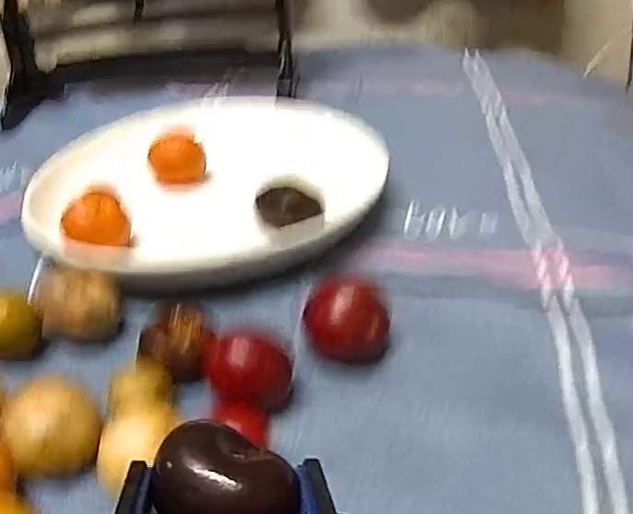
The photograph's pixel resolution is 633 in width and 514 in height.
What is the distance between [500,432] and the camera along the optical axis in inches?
8.92

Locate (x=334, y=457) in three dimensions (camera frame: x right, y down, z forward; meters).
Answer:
(0.008, 0.080, 0.218)

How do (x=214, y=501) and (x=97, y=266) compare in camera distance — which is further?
(x=97, y=266)

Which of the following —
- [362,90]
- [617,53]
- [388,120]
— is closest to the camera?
[388,120]

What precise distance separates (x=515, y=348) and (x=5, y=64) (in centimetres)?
153.7

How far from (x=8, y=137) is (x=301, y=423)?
51.7 centimetres

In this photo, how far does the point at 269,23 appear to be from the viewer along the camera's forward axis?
3.910ft

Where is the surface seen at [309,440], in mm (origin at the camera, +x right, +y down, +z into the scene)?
(-2, 75, 225)

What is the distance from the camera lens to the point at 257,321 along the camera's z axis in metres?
0.292

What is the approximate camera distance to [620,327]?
275 mm

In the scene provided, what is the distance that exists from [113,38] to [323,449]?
1.309 metres

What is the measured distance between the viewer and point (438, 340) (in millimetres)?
276

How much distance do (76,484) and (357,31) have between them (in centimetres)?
117.6

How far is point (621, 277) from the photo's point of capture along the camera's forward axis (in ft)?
1.014

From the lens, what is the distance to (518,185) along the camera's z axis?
40.7cm

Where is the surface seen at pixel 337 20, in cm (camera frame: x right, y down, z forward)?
(6.1, -52.8, 119.1)

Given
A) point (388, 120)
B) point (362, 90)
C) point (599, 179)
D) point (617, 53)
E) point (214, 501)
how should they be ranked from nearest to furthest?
point (214, 501) → point (599, 179) → point (388, 120) → point (362, 90) → point (617, 53)

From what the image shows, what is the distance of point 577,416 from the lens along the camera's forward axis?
0.231 meters

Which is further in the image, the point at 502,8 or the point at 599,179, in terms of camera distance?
the point at 502,8

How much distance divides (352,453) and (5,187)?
39.2 centimetres

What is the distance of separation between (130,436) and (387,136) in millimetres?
370

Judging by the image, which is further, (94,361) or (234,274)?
(234,274)

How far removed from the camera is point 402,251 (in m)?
0.341
